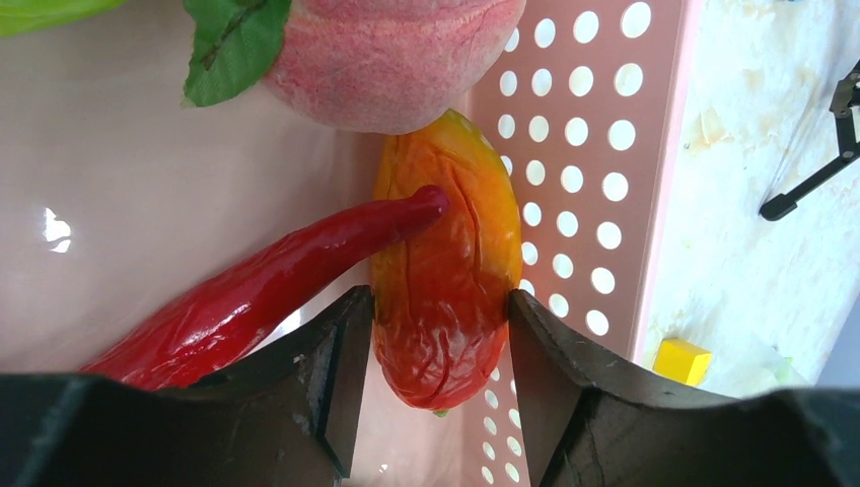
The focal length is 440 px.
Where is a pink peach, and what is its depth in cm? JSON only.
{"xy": [380, 61], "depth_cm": 9.3}
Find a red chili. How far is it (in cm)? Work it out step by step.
Position in the image: (213, 324)
Edge pixels: (248, 258), (284, 317)
Span in the image = √((284 - 248)² + (317 - 258)²) = 69 px
Actual span ≈ 2.1 cm
Distance = focal length · actual span / span in the image = 440 · 2.1 / 69 = 13.4 cm
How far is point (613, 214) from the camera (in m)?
0.132
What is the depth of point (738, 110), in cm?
29.4
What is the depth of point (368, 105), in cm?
10.1
